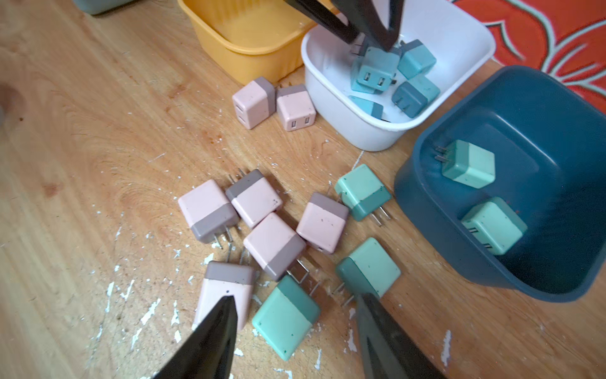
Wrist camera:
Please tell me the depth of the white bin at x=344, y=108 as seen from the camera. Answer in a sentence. The camera is separated from the white bin at x=344, y=108 by 227 millimetres.
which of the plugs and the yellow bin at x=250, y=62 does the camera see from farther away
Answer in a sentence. Between the plugs and the yellow bin at x=250, y=62, the more distant from the lens is the yellow bin.
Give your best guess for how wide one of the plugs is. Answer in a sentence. A grasp on one of the plugs requires a jaw opening of about 45 millimetres.
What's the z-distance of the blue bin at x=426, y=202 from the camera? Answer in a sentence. Measured from the camera, the blue bin at x=426, y=202 is 189 millimetres away.
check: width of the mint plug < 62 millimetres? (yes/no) yes
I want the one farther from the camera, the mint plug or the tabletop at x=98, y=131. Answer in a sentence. Of the mint plug and the tabletop, the one sitting further away is the tabletop.
